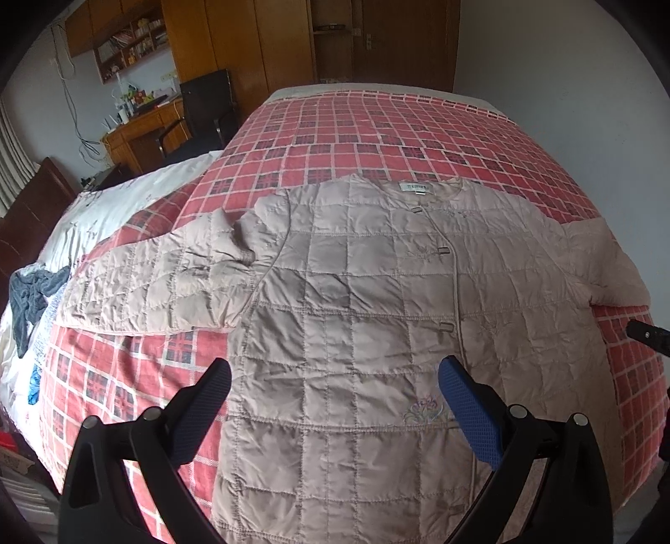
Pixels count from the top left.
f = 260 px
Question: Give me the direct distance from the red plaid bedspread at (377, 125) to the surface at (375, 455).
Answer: roughly 64.4 centimeters

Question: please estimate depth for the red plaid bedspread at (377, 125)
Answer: roughly 53.6 centimeters

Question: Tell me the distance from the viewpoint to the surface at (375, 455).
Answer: roughly 17.4 centimeters

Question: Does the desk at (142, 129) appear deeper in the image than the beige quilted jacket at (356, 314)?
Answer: yes

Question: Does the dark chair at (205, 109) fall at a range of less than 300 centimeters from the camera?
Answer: yes

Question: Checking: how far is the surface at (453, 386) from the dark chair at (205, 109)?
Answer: roughly 222.1 centimeters

